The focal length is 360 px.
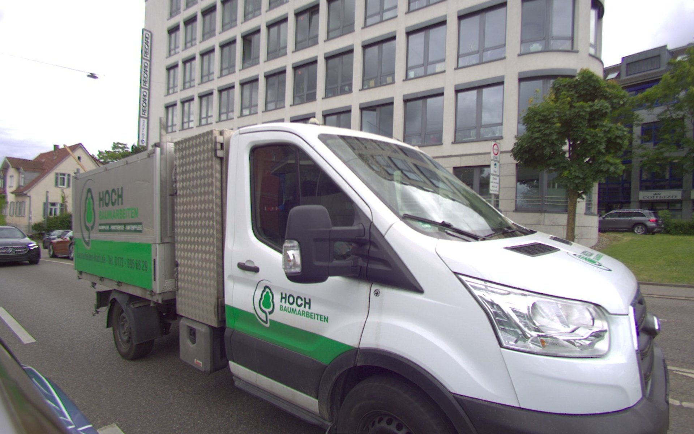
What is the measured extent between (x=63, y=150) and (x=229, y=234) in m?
62.5

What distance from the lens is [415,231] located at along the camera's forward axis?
2.96 meters

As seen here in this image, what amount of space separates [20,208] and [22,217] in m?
1.73

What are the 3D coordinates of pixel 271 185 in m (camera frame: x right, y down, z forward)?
(-0.48, -0.20, 2.50)

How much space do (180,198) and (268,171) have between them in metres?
0.94

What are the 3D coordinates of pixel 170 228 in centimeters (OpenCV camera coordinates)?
(-147, 11, 310)

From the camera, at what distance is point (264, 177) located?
2639mm

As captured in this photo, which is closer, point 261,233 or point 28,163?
point 261,233

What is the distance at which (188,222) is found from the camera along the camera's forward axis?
10.2 feet

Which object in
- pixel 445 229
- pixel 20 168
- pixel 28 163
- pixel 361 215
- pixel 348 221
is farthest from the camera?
pixel 28 163

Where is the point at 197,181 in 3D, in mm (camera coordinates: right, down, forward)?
(-1245, -290, 3109)

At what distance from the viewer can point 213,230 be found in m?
2.94

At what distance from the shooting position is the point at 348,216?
2.64 meters

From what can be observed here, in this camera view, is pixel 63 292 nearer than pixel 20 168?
Yes

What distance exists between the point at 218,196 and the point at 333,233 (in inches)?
40.7

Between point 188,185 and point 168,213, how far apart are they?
31cm

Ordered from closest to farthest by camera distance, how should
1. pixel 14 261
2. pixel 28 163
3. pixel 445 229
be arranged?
pixel 445 229 → pixel 14 261 → pixel 28 163

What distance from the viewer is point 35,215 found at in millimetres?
44437

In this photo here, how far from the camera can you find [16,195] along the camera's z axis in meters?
45.4

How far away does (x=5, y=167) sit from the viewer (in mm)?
49933

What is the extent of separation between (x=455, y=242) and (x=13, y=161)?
64.0 m

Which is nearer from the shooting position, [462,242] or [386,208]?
[462,242]

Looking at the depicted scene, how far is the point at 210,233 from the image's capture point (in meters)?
3.23
